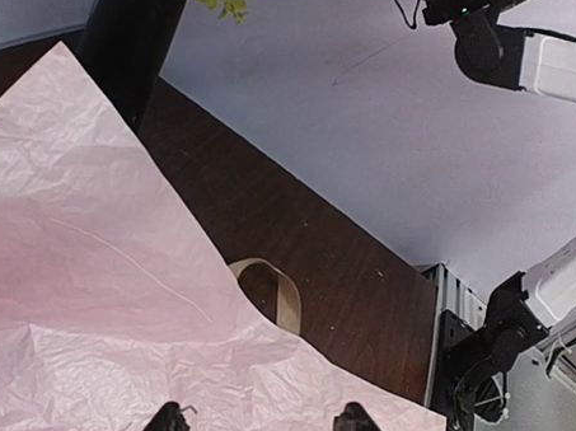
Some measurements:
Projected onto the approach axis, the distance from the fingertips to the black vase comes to 30.4 cm.
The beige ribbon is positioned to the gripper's right.
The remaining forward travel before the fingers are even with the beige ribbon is 28.8 cm.
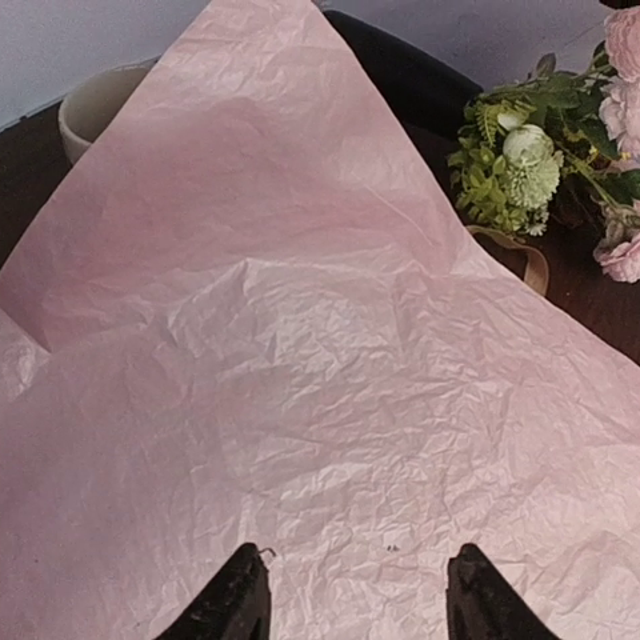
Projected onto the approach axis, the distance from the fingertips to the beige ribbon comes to 35.3 cm.
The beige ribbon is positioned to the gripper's right.
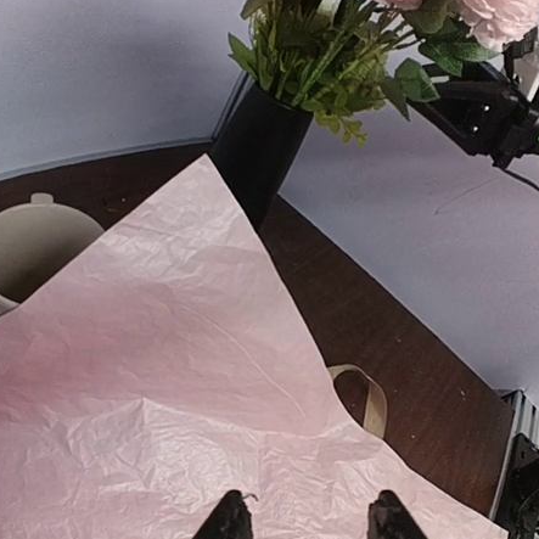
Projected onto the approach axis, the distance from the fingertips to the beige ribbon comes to 28.1 cm.
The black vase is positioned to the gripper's left.
